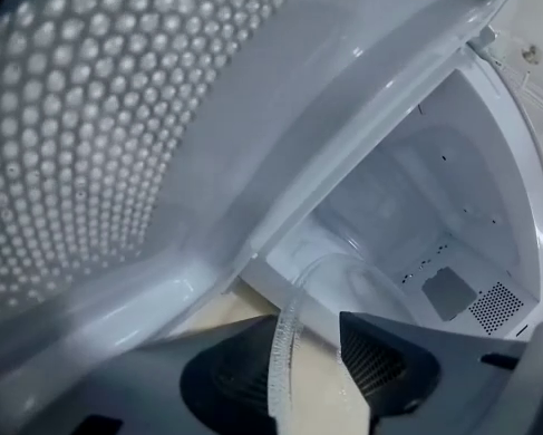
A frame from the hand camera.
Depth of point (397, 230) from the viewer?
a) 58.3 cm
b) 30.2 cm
b) 30.2 cm
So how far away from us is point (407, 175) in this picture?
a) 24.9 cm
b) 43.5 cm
a) 24.9 cm
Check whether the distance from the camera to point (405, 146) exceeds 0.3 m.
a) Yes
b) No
b) No
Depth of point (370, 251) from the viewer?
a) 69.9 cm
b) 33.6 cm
b) 33.6 cm
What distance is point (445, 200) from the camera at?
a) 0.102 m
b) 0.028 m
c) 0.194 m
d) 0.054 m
c) 0.194 m
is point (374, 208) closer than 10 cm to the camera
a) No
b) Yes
a) No
